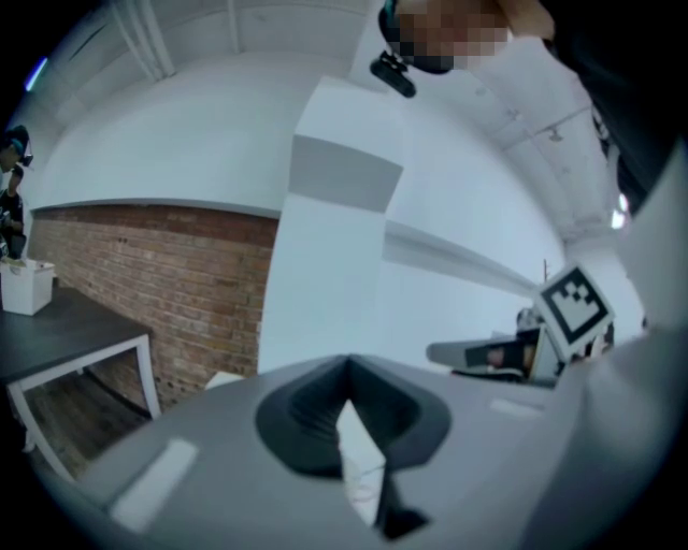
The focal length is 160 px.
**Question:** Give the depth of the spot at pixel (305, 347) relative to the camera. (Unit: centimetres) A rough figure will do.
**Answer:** 54 centimetres

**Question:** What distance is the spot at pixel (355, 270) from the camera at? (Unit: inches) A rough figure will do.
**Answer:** 24 inches

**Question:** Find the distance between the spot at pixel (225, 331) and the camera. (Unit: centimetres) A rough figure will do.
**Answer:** 64 centimetres

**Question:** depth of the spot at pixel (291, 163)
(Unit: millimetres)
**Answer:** 492 millimetres

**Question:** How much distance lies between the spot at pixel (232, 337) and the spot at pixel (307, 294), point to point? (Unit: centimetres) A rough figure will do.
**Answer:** 47 centimetres

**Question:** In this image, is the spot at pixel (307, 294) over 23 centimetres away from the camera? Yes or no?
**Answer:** Yes

